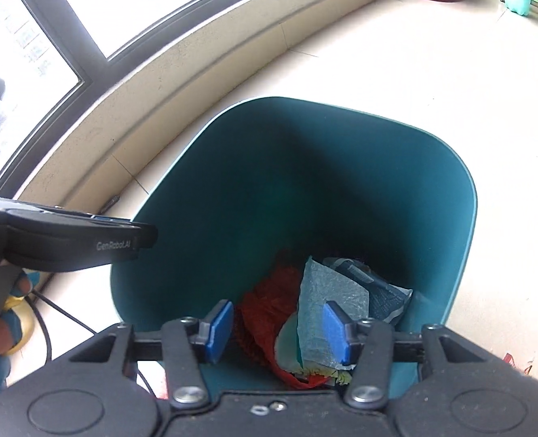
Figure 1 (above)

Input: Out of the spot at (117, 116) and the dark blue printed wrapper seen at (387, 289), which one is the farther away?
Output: the spot at (117, 116)
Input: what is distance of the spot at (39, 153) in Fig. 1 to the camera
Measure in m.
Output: 0.490 m
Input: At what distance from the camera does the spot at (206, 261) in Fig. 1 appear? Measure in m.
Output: 0.277 m
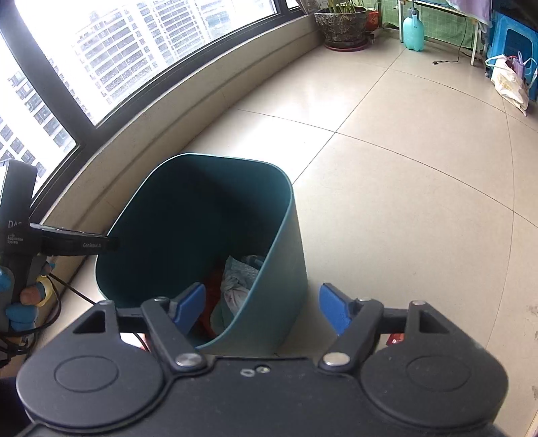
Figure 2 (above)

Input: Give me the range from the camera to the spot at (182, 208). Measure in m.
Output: 0.368 m
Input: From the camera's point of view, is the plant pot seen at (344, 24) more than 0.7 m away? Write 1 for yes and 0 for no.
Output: 1
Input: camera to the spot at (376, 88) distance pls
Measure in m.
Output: 0.777 m
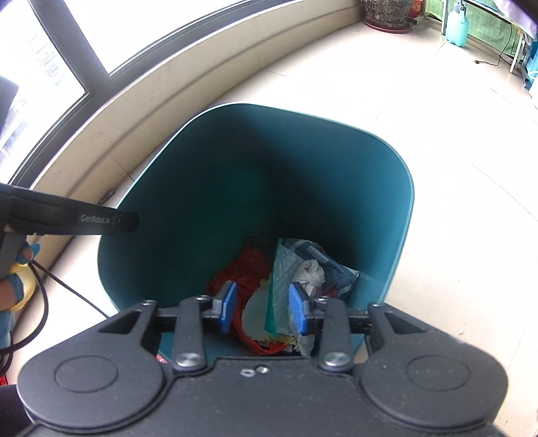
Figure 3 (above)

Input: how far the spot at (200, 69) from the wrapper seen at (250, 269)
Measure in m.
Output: 0.592 m
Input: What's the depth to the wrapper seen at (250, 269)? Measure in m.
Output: 0.392 m
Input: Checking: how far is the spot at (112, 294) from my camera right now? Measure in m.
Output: 0.172 m
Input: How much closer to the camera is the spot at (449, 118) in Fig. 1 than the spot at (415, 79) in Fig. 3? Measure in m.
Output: 0.087 m
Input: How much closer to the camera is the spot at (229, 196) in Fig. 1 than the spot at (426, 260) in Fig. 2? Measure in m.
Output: 0.159 m
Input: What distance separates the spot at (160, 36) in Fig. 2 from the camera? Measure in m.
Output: 0.607 m
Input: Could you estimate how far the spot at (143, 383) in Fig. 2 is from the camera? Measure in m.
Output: 0.045 m
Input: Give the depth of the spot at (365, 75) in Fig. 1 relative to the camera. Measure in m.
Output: 0.664 m
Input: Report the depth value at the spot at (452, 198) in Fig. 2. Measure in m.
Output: 0.485 m
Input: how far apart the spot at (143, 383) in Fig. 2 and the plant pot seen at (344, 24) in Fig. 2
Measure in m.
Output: 1.448 m
